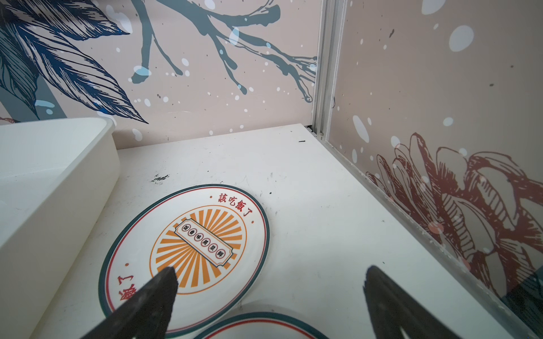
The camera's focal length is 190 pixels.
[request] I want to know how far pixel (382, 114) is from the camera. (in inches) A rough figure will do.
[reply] 13 in or so.
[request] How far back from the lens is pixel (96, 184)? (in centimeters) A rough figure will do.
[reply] 26 cm or so.
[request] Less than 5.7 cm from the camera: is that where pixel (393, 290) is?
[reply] no
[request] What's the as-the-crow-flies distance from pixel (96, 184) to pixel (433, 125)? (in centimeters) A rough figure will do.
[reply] My estimate is 46 cm.
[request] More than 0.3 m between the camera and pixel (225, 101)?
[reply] yes
